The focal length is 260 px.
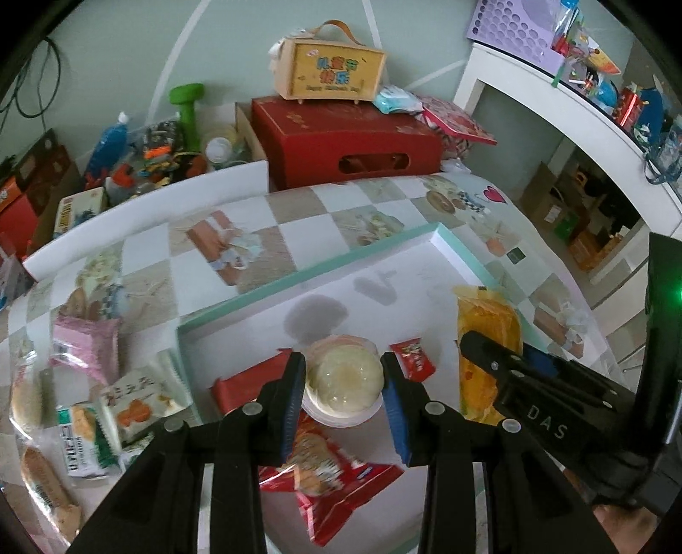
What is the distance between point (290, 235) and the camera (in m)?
0.27

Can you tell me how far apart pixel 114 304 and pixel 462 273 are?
1.253ft

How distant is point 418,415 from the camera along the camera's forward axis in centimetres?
7.8

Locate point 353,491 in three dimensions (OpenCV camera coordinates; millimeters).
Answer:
(8, 118, 123)

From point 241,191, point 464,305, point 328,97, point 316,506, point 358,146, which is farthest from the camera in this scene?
point 328,97

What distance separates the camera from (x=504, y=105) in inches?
26.63

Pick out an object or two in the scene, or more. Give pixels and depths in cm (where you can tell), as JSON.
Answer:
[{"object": "pink packet", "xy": [85, 350]}, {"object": "small red candy", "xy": [411, 360], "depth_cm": 20.1}, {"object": "round pale jelly cup", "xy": [342, 386], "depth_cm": 10.8}, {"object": "yellow case", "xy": [328, 70], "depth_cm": 37.1}, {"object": "red box", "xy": [345, 145], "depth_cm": 37.6}]

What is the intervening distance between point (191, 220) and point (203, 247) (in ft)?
0.17

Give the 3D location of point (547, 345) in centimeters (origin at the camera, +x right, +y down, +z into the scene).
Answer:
(25.3, 6.4, 24.1)

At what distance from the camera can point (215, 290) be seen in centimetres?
22.7

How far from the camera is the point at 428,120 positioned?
1.514 ft

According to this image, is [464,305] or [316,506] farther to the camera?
[464,305]

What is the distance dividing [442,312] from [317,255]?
140mm

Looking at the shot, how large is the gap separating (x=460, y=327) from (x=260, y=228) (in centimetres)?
21.9

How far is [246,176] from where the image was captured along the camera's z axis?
291 mm

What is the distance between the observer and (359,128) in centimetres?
38.2

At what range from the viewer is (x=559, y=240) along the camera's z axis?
127.9 centimetres

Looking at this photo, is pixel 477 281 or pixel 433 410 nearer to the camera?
pixel 433 410
